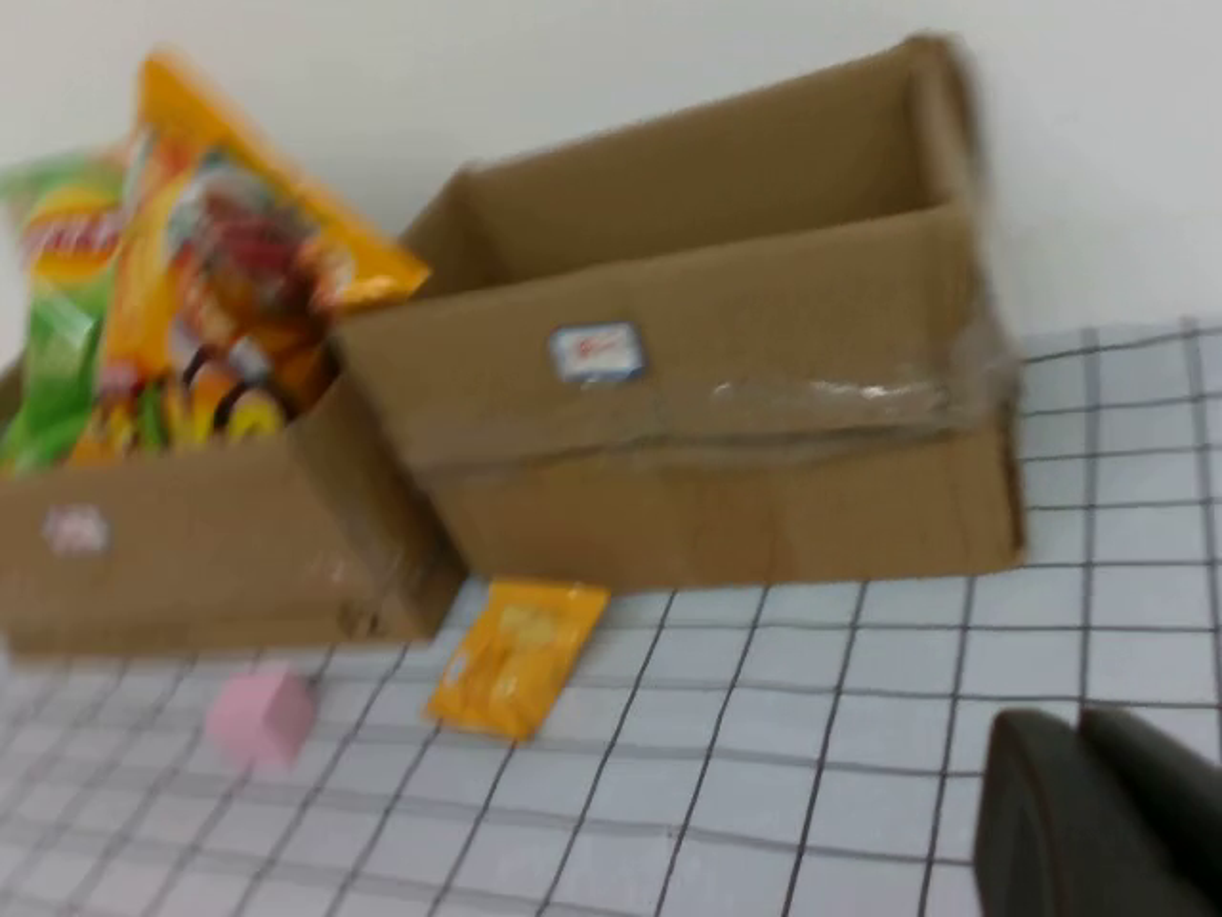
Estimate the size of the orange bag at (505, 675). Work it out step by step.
Actual size ≈ 8.0 cm
Endpoints: (477, 731), (552, 585)
Size in pixels = √((552 − 477)² + (731 − 585)²) = 164 px
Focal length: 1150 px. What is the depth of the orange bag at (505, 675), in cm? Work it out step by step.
Depth = focal length × actual size ÷ size in pixels = 1150 × 8.0 ÷ 164 = 56.1 cm
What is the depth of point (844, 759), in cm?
47.6
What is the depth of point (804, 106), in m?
0.578
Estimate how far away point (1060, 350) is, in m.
0.645
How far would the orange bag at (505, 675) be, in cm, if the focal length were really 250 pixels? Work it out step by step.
Depth = focal length × actual size ÷ size in pixels = 250 × 8.0 ÷ 164 = 12.2 cm
